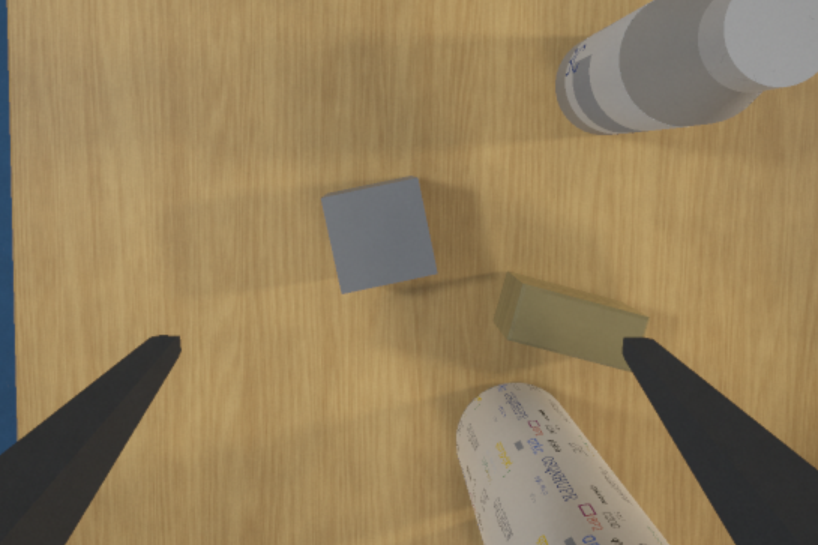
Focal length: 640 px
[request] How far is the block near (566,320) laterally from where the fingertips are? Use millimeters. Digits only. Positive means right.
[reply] +67
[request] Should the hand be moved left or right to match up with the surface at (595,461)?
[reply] right
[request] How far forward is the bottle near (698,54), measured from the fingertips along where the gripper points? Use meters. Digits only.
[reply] 0.066
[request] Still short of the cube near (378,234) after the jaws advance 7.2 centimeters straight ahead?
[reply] Yes
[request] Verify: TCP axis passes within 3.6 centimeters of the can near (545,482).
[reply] No
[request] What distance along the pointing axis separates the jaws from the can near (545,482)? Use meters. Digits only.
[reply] 0.055
